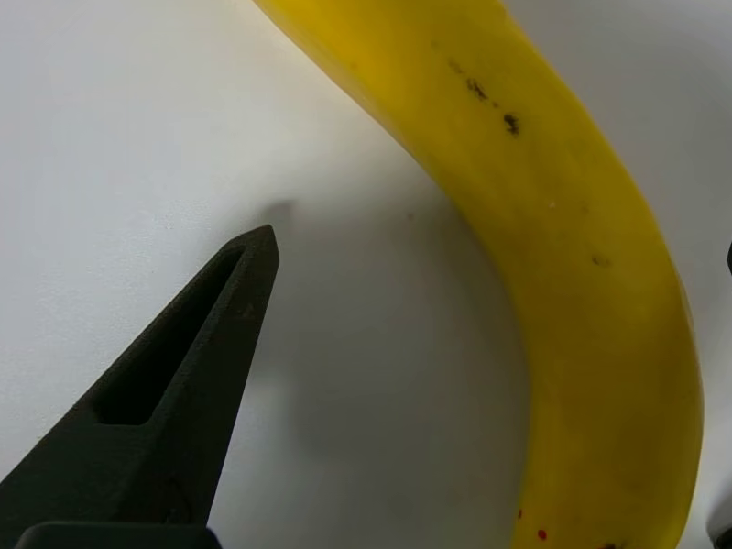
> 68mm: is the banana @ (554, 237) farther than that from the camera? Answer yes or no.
yes
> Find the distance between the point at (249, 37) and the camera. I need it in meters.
The depth is 0.15m.
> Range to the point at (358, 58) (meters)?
I'd say 0.13m.
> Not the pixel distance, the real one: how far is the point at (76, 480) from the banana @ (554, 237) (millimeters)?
I get 91mm.
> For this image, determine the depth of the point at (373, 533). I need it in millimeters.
That's 152mm.
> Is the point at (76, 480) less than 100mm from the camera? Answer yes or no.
yes
